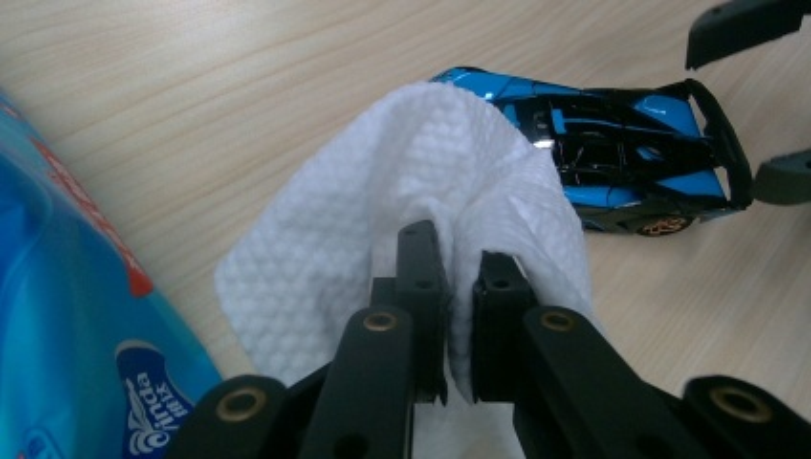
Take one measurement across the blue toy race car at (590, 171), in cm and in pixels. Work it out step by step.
Actual size: about 6.0 cm
Edges: (588, 229), (595, 89)
Size in the image = sqrt((595 - 588)^2 + (229 - 89)^2) = 140 px
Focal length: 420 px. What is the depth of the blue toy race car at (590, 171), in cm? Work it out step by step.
Distance from the camera = focal length * actual size / size in the image = 420 * 6.0 / 140 = 18.0 cm
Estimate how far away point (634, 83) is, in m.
0.229
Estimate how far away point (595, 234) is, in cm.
18.3
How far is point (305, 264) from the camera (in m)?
0.107
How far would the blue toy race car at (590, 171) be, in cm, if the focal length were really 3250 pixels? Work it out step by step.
Distance from the camera = focal length * actual size / size in the image = 3250 * 6.0 / 140 = 139.3 cm
